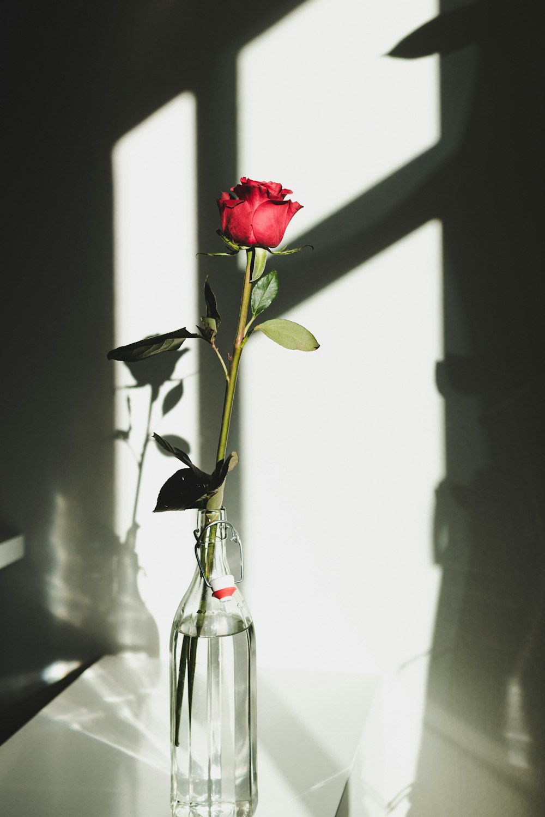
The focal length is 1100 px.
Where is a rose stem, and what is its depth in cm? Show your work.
Pixel: (234, 372)
Opposite edges: (212, 510), (253, 248)
Size in pixels = √((253 - 212)² + (510 - 248)²) = 265 px
Physical size ≈ 22.6 cm
Distance = focal length · physical size / size in pixels = 1100 · 22.6 / 265 = 93.8 cm
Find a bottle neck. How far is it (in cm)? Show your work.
Pixel: (212, 543)
Opposite edges: (209, 581), (212, 511)
Size in pixels = √((212 - 209)² + (581 - 511)²) = 70 px
Physical size ≈ 5.9 cm
Distance = focal length · physical size / size in pixels = 1100 · 5.9 / 70 = 92.7 cm
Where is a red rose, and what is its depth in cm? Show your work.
Pixel: (256, 212)
Opposite edges: (222, 217), (301, 206)
Size in pixels = √((301 - 222)² + (217 - 206)²) = 80 px
Physical size ≈ 6.7 cm
Distance = focal length · physical size / size in pixels = 1100 · 6.7 / 80 = 92.1 cm
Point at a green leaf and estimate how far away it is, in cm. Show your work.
Pixel: (151, 346)
Opposite edges: (108, 358), (199, 335)
Size in pixels = √((199 - 108)² + (358 - 335)²) = 94 px
Physical size ≈ 8.1 cm
Distance = focal length · physical size / size in pixels = 1100 · 8.1 / 94 = 94.8 cm
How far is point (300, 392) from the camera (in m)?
1.170
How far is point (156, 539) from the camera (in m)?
1.217
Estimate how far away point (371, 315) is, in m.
1.148
